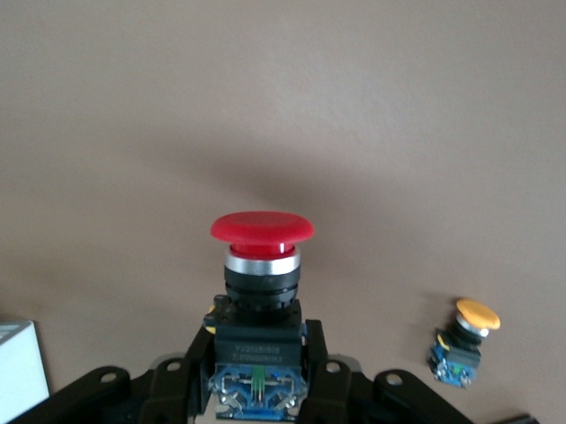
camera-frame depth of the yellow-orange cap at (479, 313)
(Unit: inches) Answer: ~12.6 inches
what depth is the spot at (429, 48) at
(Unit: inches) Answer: ~11.5 inches
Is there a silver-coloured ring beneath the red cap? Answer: Yes, there is a silver-coloured ring just beneath the red cap.
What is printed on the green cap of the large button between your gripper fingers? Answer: The cap is red, not green, and looks plain.
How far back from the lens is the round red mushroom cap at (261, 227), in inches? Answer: ~5.1 inches
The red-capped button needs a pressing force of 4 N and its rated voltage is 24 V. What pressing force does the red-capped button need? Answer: 4 N
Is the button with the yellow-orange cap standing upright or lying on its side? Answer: Lying on its side
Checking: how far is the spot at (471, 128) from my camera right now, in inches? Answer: ~12.0 inches
